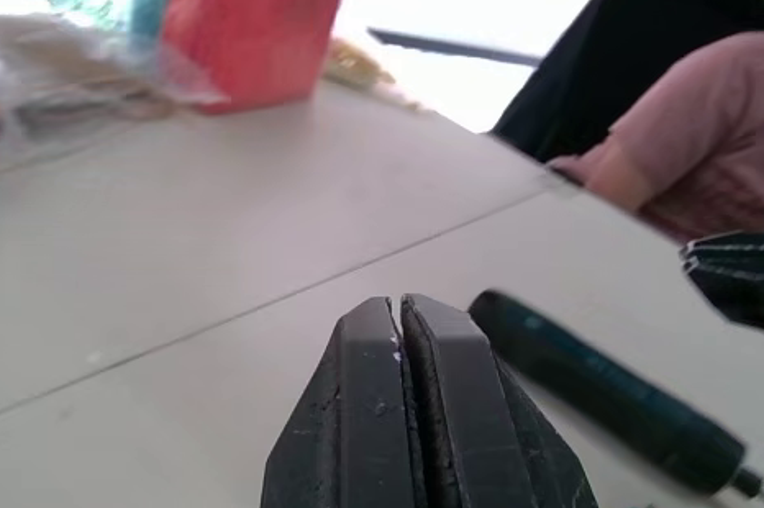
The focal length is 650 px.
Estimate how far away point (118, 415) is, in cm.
28.0
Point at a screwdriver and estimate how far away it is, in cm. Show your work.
Position in the image: (684, 443)
Edge pixels: (644, 457), (681, 402)
Apparent size = √((681 − 644)² + (457 − 402)²) = 66 px
Real size ≈ 3.8 cm
Distance = focal length × real size ÷ apparent size = 650 × 3.8 ÷ 66 = 37.4 cm
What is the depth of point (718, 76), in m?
0.828
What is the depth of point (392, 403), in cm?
6.9
